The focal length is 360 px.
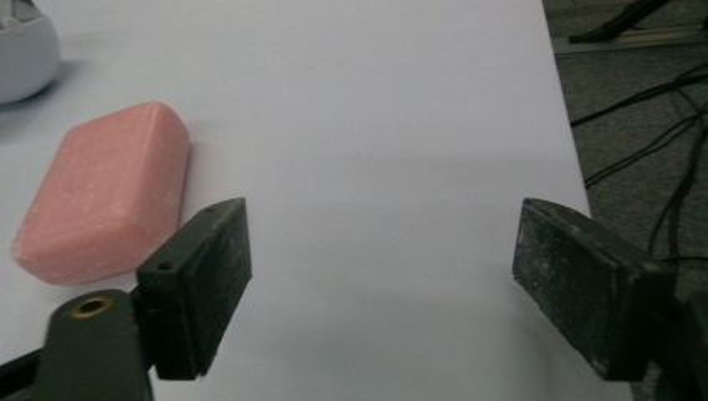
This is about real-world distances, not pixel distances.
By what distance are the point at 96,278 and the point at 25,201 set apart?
0.096 m

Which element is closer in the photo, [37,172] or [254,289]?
[254,289]

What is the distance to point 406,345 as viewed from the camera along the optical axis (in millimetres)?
105

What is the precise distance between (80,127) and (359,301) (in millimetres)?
154

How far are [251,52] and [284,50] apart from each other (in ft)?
0.079

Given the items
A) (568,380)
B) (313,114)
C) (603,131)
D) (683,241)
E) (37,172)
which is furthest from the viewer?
(603,131)

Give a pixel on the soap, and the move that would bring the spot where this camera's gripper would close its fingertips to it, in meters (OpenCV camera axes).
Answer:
[104,191], offset (-0.102, -0.010, 0.023)

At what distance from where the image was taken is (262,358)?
112mm

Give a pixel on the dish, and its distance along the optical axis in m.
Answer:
(24,50), 0.239 m

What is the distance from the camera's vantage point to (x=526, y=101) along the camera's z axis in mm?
147

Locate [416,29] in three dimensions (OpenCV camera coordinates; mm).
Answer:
(34, -92, 195)

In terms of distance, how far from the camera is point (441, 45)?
0.181 meters

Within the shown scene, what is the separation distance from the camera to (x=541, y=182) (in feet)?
0.408

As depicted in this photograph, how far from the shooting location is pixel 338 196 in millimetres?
142

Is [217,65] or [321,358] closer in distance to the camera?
[321,358]

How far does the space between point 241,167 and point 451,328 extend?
112 mm

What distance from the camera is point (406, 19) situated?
20.3cm

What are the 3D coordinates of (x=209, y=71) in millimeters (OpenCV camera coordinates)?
(-89, -80, 224)

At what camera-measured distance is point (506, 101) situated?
150 mm
